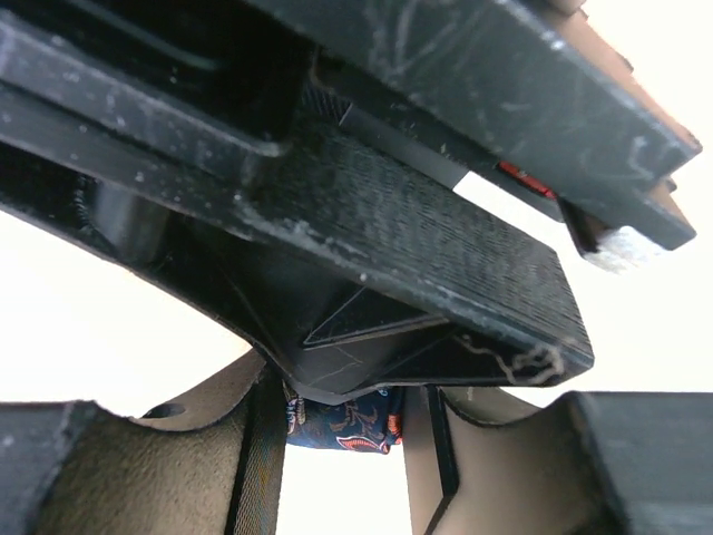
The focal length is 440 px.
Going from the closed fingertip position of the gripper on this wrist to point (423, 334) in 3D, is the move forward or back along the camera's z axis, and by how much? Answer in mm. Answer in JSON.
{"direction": "back", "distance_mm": 65}

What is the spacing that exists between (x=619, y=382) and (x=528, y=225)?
0.070 m

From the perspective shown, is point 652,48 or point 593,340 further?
point 593,340

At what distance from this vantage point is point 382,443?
0.385ft

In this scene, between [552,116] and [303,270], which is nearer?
[552,116]

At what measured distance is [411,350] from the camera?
8.7cm

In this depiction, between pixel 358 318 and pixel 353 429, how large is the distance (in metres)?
0.052

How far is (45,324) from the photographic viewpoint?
153 mm

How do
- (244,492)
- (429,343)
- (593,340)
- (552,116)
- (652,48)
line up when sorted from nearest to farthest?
1. (552,116)
2. (244,492)
3. (429,343)
4. (652,48)
5. (593,340)

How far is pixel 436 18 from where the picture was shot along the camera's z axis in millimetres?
32

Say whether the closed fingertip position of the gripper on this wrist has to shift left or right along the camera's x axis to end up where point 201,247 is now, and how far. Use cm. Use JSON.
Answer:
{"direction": "left", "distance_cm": 2.1}

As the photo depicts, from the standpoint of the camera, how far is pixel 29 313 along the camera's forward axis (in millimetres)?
152

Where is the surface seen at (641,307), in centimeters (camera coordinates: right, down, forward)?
(9.7, 1.3, 14.9)

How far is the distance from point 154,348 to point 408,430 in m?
0.107

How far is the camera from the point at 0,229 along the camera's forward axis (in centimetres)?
14.3

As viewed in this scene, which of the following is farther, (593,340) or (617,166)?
(593,340)

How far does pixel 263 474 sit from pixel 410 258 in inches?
1.84

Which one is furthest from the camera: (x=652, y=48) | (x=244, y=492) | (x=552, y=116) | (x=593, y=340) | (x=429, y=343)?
(x=593, y=340)

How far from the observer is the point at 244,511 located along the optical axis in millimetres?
65

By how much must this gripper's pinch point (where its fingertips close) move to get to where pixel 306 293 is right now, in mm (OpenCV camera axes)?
(-6, -14, -71)

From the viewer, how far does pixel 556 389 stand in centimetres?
15.9

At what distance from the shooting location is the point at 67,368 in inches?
6.24

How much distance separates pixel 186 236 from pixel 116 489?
3.9 centimetres

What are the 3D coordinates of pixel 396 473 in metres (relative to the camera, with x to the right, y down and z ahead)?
(0.015, 0.079, 0.170)

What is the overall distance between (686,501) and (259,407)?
6.2 centimetres

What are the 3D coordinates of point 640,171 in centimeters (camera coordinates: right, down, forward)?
(2.7, -0.9, 4.1)

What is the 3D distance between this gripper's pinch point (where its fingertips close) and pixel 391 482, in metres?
0.071
